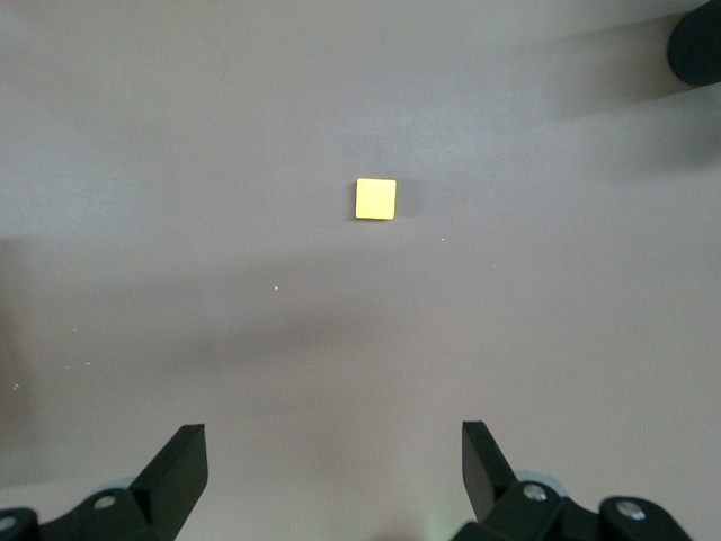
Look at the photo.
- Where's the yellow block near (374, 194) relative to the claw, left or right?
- right
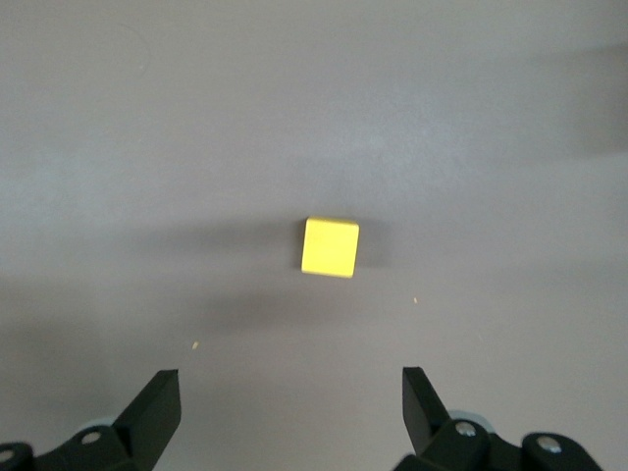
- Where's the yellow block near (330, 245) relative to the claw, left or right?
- right
